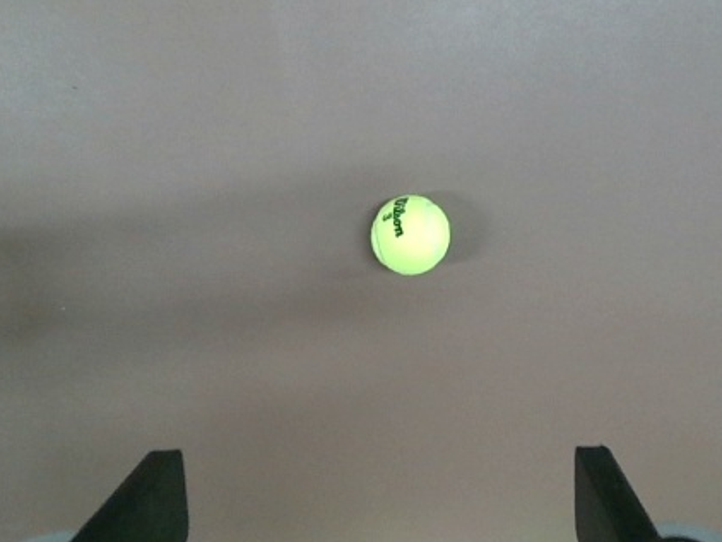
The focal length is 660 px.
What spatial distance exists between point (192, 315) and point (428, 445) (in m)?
0.27

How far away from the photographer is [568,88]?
56.1 cm

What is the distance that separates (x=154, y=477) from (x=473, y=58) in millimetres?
494

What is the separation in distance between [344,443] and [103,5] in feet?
1.53

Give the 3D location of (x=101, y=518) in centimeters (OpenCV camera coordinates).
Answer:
(-4.7, 4.5, 12.9)

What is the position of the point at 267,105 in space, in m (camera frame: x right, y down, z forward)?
(-0.082, -0.149, 0.591)

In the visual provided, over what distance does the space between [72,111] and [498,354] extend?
0.45 m

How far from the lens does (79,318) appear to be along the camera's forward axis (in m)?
0.67

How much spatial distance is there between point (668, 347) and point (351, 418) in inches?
12.52

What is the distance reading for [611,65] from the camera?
0.55 metres

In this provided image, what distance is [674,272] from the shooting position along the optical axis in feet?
1.97

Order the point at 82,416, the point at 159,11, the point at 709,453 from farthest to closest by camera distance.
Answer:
the point at 82,416 > the point at 709,453 > the point at 159,11

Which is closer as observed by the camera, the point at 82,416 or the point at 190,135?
the point at 190,135

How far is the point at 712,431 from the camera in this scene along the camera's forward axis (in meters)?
0.65

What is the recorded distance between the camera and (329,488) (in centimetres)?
70.1

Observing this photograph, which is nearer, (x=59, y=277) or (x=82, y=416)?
(x=59, y=277)

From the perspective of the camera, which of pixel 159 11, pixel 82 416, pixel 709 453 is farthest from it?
pixel 82 416

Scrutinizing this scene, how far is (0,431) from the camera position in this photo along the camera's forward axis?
0.71m

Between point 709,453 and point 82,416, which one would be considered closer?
point 709,453

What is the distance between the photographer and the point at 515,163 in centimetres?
58.5

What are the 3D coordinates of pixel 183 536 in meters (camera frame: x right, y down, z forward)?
(-0.041, 0.062, 0.164)

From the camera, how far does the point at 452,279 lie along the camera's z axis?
2.045ft

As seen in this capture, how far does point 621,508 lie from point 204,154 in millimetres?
546
